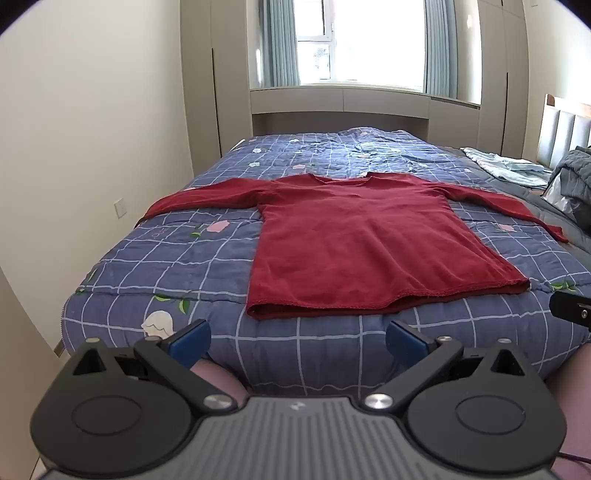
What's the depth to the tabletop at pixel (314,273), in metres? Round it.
not in view

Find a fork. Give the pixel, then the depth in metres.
can't see any fork

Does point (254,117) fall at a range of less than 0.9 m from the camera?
no

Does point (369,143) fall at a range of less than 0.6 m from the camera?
no

